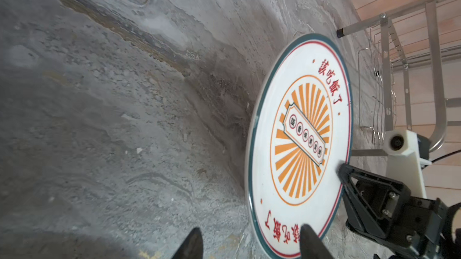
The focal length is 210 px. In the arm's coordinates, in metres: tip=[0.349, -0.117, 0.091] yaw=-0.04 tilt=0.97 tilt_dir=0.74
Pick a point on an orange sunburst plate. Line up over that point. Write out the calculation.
Orange sunburst plate: pixel (300, 138)
Going straight down, the gripper lands at: (170, 209)
Gap right in the picture ≈ 0.087 m
Gap up in the picture ≈ 0.050 m
Picture right, in the arm's axes = (cos(yaw), sin(yaw)) = (cos(-0.04), sin(-0.04)) = (0.999, -0.040)
Picture up, in the arm's axes = (-sin(yaw), cos(yaw)) = (0.040, 0.999)
Move = gap right * picture right + gap up * picture up = 0.087 * (0.999, -0.040) + 0.050 * (0.040, 0.999) = (0.089, 0.046) m
Target = tip + move = (0.349, -0.117) + (0.089, 0.046) = (0.438, -0.071) m
Length of the move = sqrt(0.089^2 + 0.046^2) = 0.100 m
Lined up before moving (within 0.02 m)? 0.100 >= 0.02, so no
